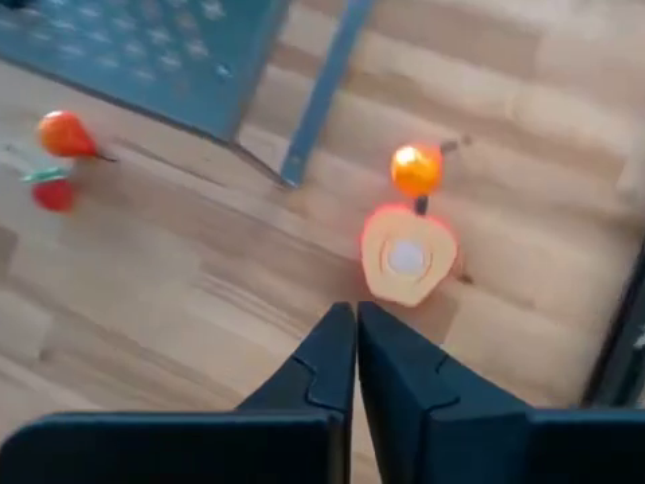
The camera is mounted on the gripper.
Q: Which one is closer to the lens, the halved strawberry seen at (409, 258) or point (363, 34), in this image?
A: halved strawberry seen at (409, 258)
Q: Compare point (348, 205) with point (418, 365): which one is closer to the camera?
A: point (418, 365)
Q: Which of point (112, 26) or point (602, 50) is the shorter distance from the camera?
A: point (112, 26)
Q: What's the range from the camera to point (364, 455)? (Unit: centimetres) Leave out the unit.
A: 27.8
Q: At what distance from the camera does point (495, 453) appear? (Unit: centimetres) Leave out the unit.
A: 4.1
